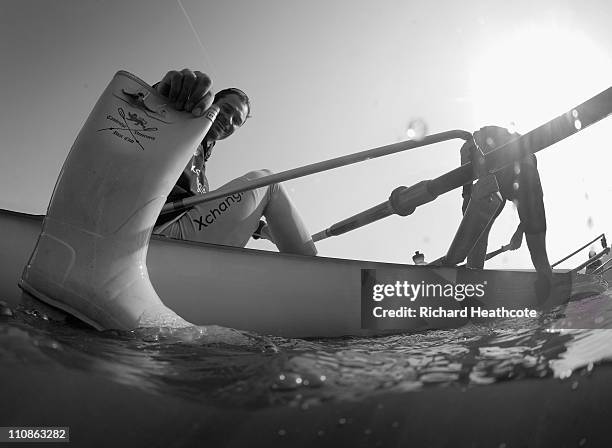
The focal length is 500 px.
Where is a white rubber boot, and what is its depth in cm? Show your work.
Position in the image: (114, 209)
Edge pixels: (82, 319), (148, 87)
Span in pixels = sqrt((148 - 82)^2 + (319 - 87)^2) = 241 px
Real span: about 36.0 cm
Depth = focal length * real span / span in pixels = 500 * 36.0 / 241 = 74.7 cm
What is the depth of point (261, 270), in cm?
103.3
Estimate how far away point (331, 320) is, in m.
1.090
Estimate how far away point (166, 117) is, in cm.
80.0
